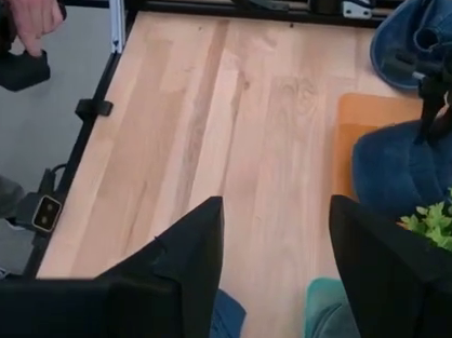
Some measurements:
Point to a blue hat. -> <396, 174>
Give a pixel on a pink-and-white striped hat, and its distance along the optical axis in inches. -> Not in the image
